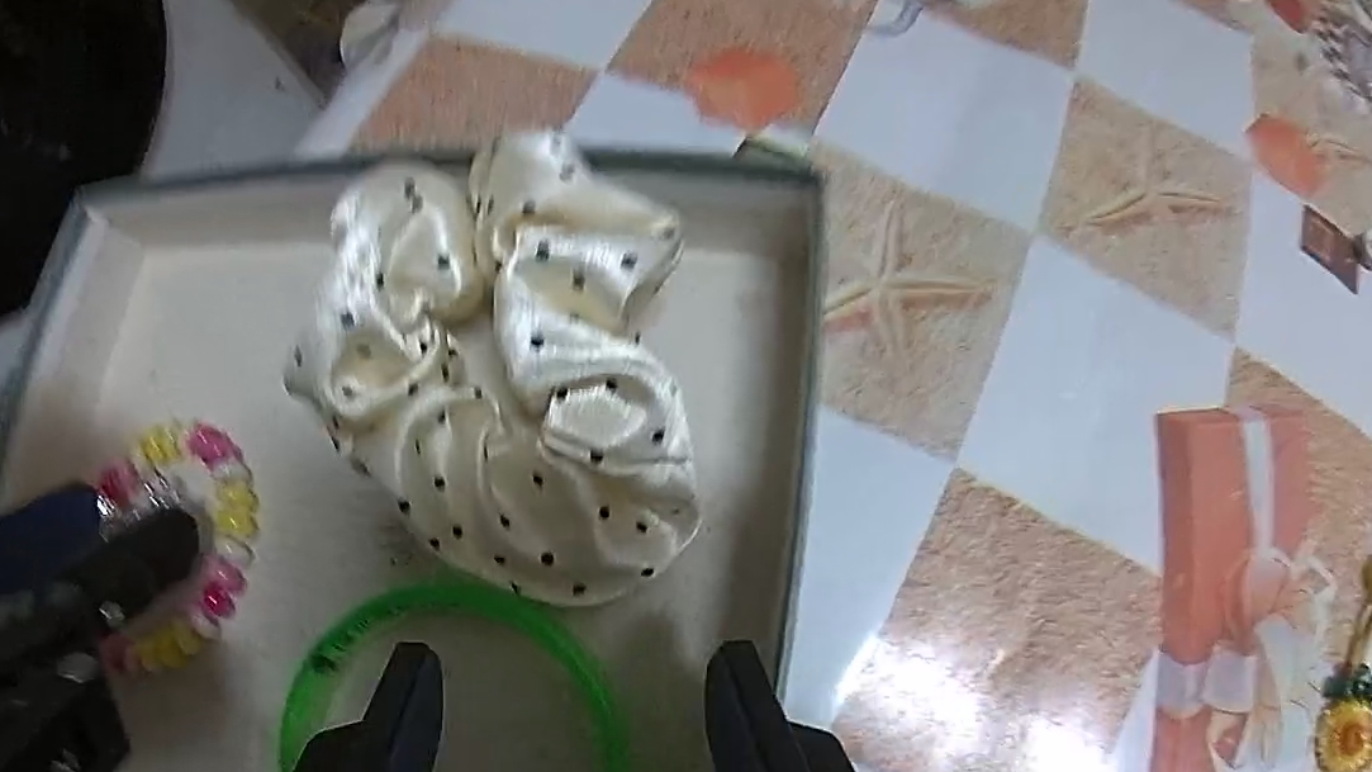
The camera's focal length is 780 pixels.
Q1. Is the cream scrunchie too big across to fit between gripper fingers set to 10 cm? (Y/N)
A1. N

Q2. Pretend the robot grabs the cream scrunchie and brings it to the checkered cloth located at [1066, 197]. Does the gripper carry it left or right in the frame?
A2. right

Q3. To put the checkered cloth located at [1066, 197] at the cream scrunchie, which way in the frame must it move? Answer with up or down.
A3. down

